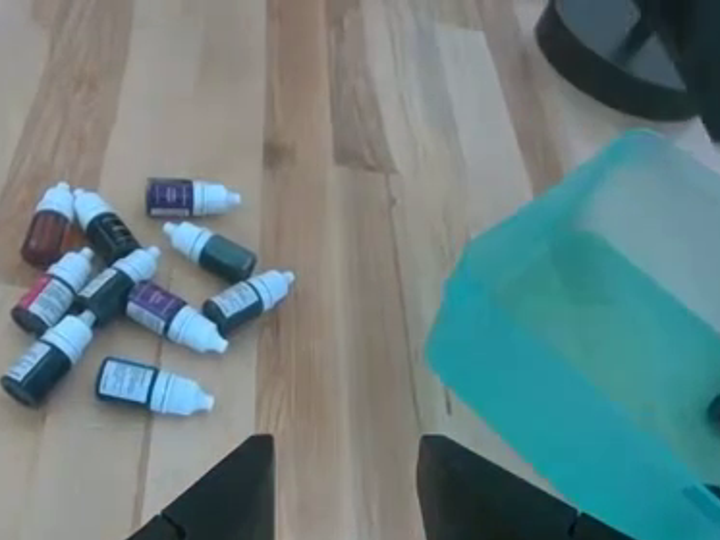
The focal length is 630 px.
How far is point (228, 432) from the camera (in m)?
0.273
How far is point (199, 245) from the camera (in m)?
0.304
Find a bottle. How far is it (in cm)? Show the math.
Location: (205, 247)
Edges: (163, 225), (251, 273)
Size in the image = sqrt((251 - 163)**2 + (273 - 225)**2) = 100 px
True size ~ 5.1 cm
Depth = focal length * true size / size in the image = 630 * 5.1 / 100 = 32.1 cm
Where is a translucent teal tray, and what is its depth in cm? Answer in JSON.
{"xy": [639, 278], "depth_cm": 37.6}
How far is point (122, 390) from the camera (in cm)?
25.7
